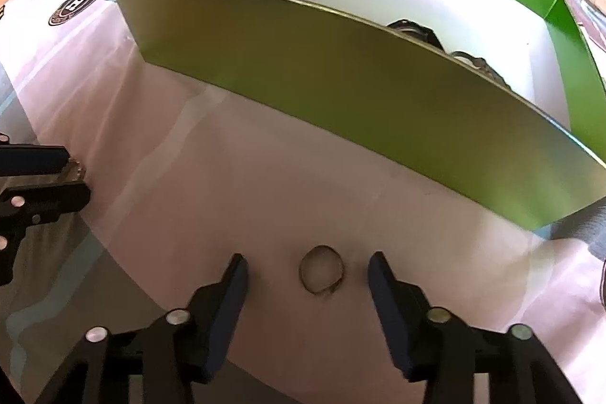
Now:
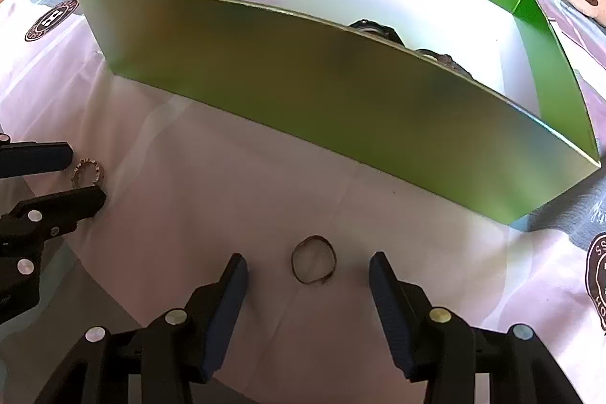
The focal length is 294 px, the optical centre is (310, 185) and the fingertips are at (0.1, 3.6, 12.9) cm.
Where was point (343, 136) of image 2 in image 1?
[382, 138]
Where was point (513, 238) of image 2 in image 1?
[536, 245]
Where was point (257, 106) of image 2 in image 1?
[297, 104]
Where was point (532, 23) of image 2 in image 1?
[563, 29]
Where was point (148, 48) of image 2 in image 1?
[181, 37]
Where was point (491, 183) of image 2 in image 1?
[516, 189]
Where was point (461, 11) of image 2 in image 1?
[493, 12]
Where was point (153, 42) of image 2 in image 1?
[188, 33]
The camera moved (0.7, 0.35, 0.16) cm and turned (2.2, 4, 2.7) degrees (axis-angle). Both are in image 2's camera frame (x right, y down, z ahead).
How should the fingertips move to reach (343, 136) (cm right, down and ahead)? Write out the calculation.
In image 1: (382, 138)
Lens distortion: too large to triangulate
Depth ≈ 13.3 cm
Right of the camera = (x − centre x) × depth / focal length = (343 − 310) × 13.3 / 294 = 1.5 cm
Down from the camera = (y − centre y) × depth / focal length = (136 − 185) × 13.3 / 294 = -2.2 cm
From the fingertips = (right, down, depth) − fingertips = (1.5, -2.2, 13.3) − (0.1, 3.6, 12.9) = (1.4, -5.8, 0.4) cm
Is that point where the fingertips would close? no
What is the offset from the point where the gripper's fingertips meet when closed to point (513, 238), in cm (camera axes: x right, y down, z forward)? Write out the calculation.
In image 1: (536, 245)
Lens distortion: too large to triangulate
Depth ≈ 13.5 cm
Right of the camera ≈ 11.5 cm
Down from the camera ≈ 3.0 cm
From the fingertips = (right, down, depth) − fingertips = (11.5, 3.0, 13.5) − (0.1, 3.6, 12.9) = (11.4, -0.6, 0.6) cm
Is that point where the fingertips would close? no
